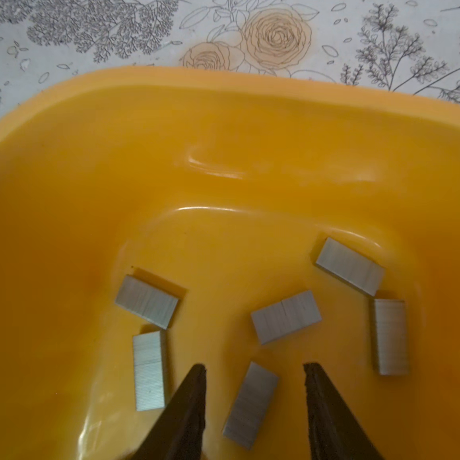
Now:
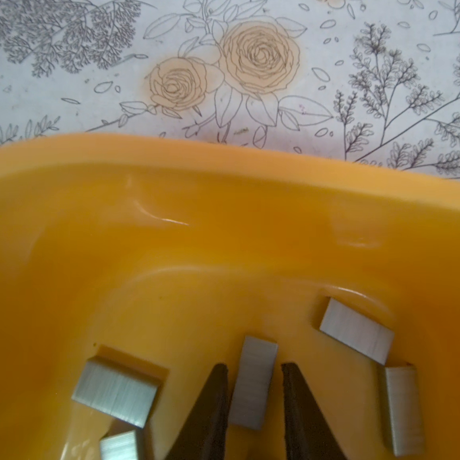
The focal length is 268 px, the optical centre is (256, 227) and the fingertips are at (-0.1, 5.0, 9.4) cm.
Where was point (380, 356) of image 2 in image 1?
[371, 289]
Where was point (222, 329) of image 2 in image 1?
[233, 261]
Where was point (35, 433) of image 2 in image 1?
[86, 323]
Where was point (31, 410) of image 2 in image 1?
[84, 304]
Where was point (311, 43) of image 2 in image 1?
[322, 24]
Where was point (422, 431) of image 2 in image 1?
[407, 356]
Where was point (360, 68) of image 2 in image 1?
[367, 44]
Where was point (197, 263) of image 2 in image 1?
[215, 202]
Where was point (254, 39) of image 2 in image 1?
[272, 24]
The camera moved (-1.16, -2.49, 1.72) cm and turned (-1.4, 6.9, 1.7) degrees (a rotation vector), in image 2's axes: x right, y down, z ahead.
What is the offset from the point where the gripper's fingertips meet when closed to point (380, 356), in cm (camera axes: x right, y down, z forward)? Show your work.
In image 1: (371, 289)
Lens distortion: small
With the camera's turn undone = (371, 289) rotated by (1.4, -6.9, -1.7) degrees = (336, 277)
Shift in y = 277 - 356 = -79 px
Pixels from centre = 277 - 227 = 50 px
Depth = (focal length * move down - pixels from centre * move ahead) / shift = (268 * (-2.49) - 50 * 1.72) / (-79) = (-667.32 - 86) / (-79) = -753.32 / (-79) = 9.5 cm
Right of the camera: about 4.4 cm
Down from the camera: about 4.3 cm
From the fingertips = (right, down, depth) - fingertips = (4.4, 4.3, 9.5) - (-0.1, 5.0, 9.4) = (4.5, -0.7, 0.1) cm
If I closed now, would that point be between the fingertips? maybe
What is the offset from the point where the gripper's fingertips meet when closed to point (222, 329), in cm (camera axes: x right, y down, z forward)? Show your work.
In image 1: (233, 261)
Lens distortion: small
With the camera's turn undone = (233, 261) rotated by (1.4, -6.9, -1.7) degrees = (201, 256)
Shift in y = 256 - 329 = -73 px
Pixels from centre = 256 - 227 = 29 px
Depth = (focal length * move down - pixels from centre * move ahead) / shift = (268 * (-2.49) - 29 * 1.72) / (-73) = (-667.32 - 49.88) / (-73) = -717.2 / (-73) = 9.8 cm
Right of the camera: about -1.2 cm
Down from the camera: about 3.5 cm
From the fingertips = (right, down, depth) - fingertips = (-1.2, 3.5, 9.8) - (-0.1, 5.0, 9.4) = (-1.1, -1.5, 0.4) cm
If I closed now, would that point be between the fingertips? maybe
